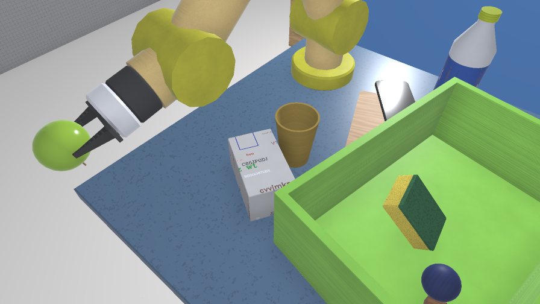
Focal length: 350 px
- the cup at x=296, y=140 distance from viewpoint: 53.6cm
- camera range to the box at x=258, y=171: 51.0cm
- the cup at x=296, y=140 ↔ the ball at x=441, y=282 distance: 26.8cm
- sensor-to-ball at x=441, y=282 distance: 39.8cm
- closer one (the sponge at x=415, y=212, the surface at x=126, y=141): the sponge at x=415, y=212
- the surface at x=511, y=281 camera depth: 45.5cm
